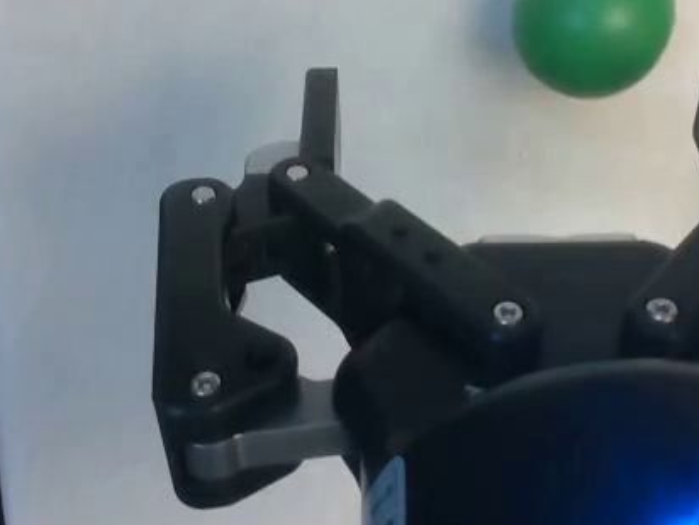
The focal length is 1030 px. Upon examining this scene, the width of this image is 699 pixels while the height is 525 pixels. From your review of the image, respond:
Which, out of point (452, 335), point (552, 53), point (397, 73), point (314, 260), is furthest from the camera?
point (397, 73)

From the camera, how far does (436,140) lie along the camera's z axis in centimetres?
32.5

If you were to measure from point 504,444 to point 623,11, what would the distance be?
0.565ft

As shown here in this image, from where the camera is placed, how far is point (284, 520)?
0.426 meters

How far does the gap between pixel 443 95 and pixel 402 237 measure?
0.562ft

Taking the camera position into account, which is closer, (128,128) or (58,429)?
(128,128)

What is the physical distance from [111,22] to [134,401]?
150 mm

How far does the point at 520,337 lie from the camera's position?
13.2 cm

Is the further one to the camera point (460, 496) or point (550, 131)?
point (550, 131)

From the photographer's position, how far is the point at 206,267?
0.164 metres

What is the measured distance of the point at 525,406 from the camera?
118 millimetres

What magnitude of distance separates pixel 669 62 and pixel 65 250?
0.207 metres

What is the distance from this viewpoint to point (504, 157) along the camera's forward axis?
327 mm

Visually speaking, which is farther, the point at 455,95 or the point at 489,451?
the point at 455,95

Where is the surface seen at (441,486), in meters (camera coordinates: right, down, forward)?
(0.010, 0.025, 0.116)

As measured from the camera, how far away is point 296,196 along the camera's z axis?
0.565ft

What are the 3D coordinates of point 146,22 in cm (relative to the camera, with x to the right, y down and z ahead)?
(-6.0, -7.1, 30.9)

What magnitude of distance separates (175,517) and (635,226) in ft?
0.722

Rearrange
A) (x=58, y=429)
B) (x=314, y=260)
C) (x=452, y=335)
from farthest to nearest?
1. (x=58, y=429)
2. (x=314, y=260)
3. (x=452, y=335)

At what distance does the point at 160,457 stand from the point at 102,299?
7.6 centimetres

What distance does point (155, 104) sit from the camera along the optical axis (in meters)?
0.324

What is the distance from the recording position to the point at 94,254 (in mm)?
357

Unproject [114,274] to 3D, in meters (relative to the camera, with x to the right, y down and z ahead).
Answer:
(-0.081, 0.004, 0.361)
